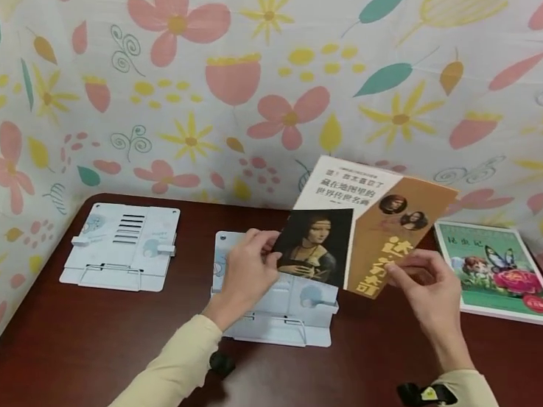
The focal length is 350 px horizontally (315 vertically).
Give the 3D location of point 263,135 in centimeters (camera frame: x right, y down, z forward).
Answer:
(-1.5, -14.0, 65.3)

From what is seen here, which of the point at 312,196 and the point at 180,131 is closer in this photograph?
the point at 312,196

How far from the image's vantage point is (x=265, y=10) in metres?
0.469

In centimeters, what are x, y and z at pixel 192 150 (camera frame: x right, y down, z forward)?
(-15.8, -11.7, 68.6)

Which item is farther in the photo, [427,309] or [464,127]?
[464,127]

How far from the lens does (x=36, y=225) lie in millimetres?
545

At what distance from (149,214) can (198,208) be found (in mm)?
119

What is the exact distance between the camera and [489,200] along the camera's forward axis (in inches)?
30.64

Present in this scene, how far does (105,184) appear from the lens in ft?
2.665

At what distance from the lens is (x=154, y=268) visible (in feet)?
2.258

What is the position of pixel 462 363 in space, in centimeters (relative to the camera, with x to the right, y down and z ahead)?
(22.8, 21.7, 47.7)

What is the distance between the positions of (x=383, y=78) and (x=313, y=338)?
1.584ft

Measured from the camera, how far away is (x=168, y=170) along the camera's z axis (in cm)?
74.4

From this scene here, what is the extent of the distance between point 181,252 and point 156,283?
92 millimetres

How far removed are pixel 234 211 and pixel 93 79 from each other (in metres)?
0.441

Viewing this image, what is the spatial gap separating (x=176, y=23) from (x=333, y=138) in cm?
34.6

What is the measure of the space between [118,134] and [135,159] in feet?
0.251

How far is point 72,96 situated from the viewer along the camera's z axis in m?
0.606

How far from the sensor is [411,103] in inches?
22.84

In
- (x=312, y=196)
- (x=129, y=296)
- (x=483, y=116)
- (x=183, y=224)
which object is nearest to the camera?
(x=312, y=196)

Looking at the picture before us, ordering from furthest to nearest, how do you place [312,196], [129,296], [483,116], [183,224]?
[183,224] → [129,296] → [483,116] → [312,196]

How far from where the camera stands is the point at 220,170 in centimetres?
73.3
